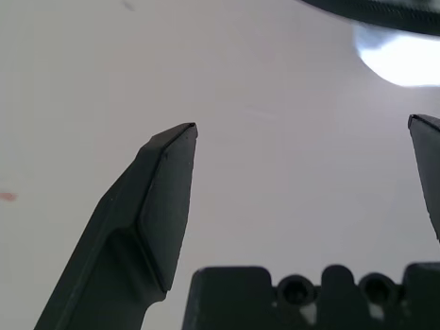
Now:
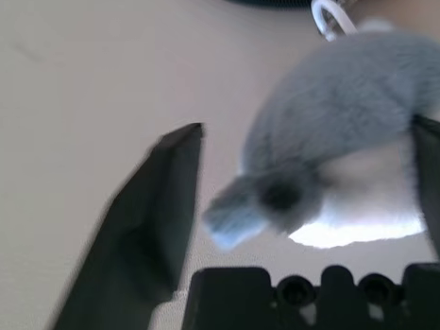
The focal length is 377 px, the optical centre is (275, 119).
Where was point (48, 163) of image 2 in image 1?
[181, 27]
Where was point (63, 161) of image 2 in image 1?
[192, 29]
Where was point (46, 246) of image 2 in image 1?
[173, 81]
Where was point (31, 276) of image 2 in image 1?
[160, 97]
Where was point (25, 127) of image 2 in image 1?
out of view
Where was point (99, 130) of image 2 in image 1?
[222, 15]
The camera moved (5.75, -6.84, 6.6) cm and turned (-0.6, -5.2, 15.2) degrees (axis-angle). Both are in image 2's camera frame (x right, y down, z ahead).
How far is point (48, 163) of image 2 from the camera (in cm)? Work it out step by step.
Same point in image 1: (181, 27)
Lens distortion: small
With the camera's turn undone = (181, 27) rotated by (0.6, 5.2, -15.2) degrees = (195, 48)
Shift in x = 195 - 48 = 147 px
Pixels from centre = 195 - 275 = -80 px
Depth = (focal length * move right - pixels from centre * move ahead) / shift = (377 * 5.75 - (-80) * 6.6) / 147 = (2167.75 - (-528)) / 147 = 2695.75 / 147 = 18.3 cm
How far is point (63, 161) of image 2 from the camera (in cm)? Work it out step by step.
Same point in image 1: (192, 29)
Lens distortion: small
With the camera's turn undone = (192, 29) rotated by (0.6, 5.2, -15.2) degrees = (206, 47)
Shift in x = 206 - 63 = 143 px
Pixels from centre = 206 - 275 = -69 px
Depth = (focal length * move right - pixels from centre * move ahead) / shift = (377 * 5.75 - (-69) * 6.6) / 143 = (2167.75 - (-455.4)) / 143 = 2623.15 / 143 = 18.3 cm
